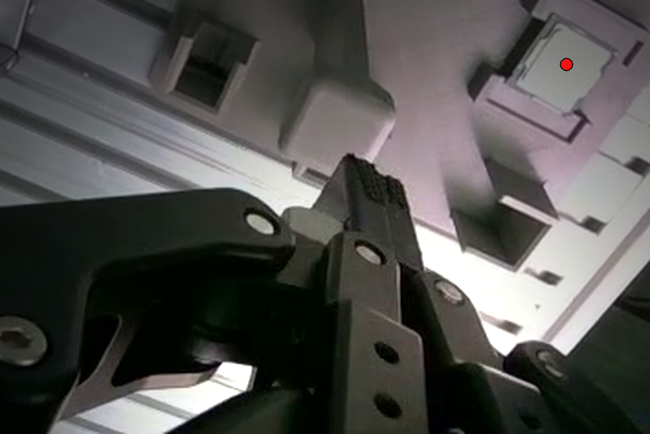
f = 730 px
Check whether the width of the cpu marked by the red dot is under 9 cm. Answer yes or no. yes
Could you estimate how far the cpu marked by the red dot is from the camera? 33.5 cm
